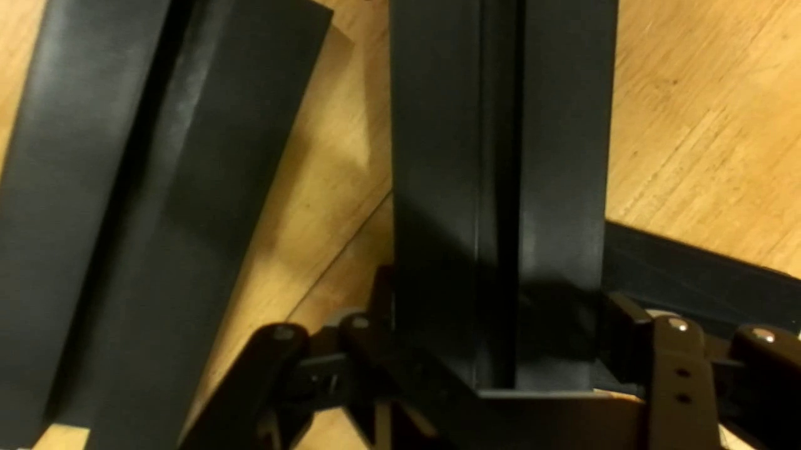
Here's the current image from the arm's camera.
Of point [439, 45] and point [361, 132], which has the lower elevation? Point [361, 132].
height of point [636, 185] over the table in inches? About 0.0 inches.
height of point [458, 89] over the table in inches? About 1.1 inches.
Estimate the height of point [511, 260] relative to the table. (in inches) About 1.0 inches.
